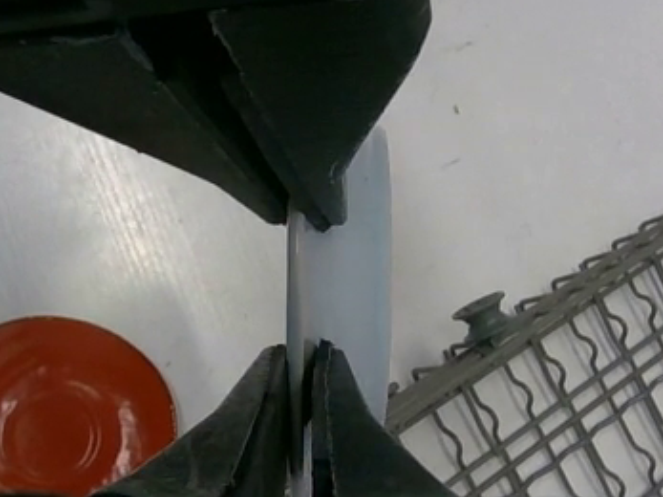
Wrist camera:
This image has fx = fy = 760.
The horizontal offset in the image from the tool tip to the red-orange plate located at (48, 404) is 135 millimetres left.
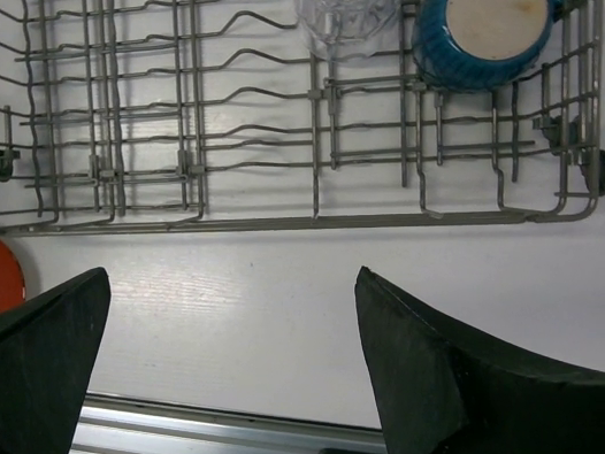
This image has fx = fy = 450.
The horizontal offset in the image from the tool tip to the dark blue mug is 156 millimetres right.
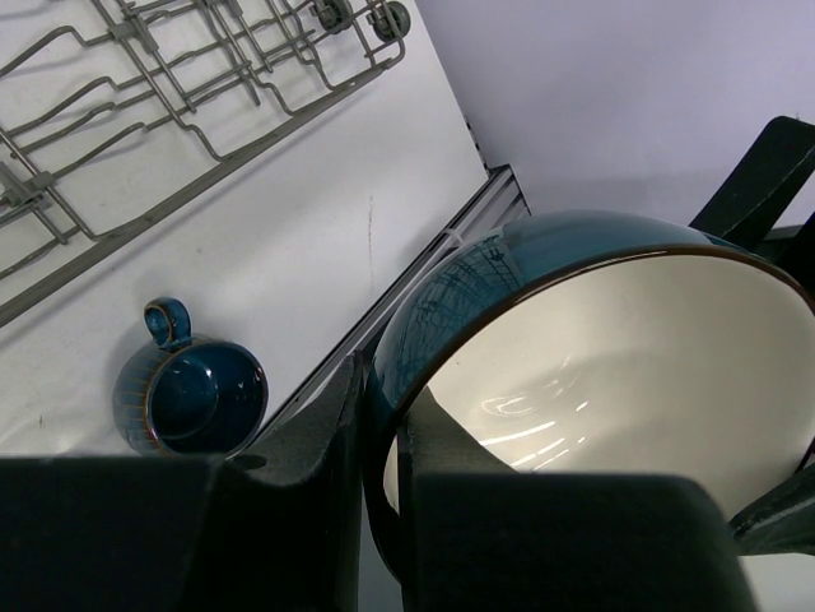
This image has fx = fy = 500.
The horizontal offset in the image from the tool tip to the mug located at (191, 394) is 144 millimetres left.
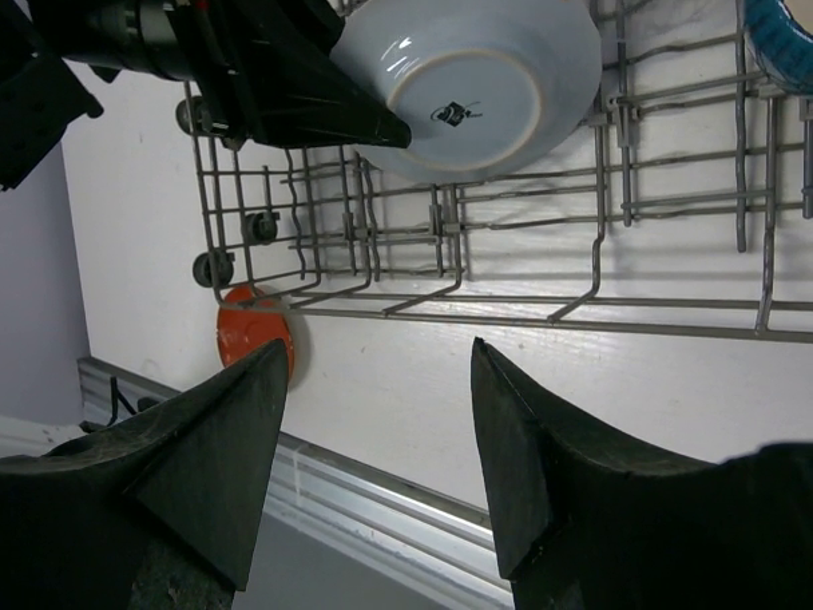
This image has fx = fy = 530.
The horizontal offset in the image from the tool tip to the bowl located at (482, 55) is 45 millimetres right.
